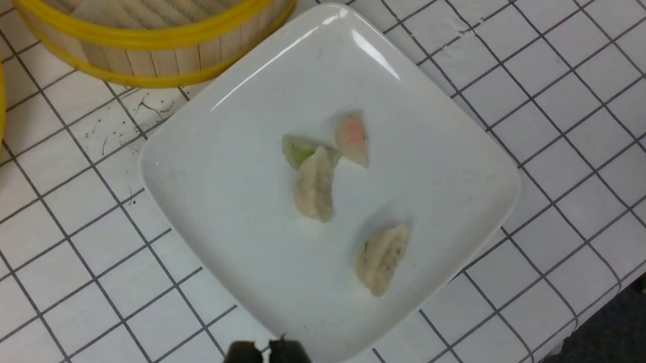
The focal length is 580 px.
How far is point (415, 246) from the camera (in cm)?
45.2
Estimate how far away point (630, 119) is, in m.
0.492
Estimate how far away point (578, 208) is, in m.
0.471
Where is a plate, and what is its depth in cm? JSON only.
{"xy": [326, 69], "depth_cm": 48.1}
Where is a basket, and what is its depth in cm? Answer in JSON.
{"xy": [169, 42], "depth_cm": 42.1}
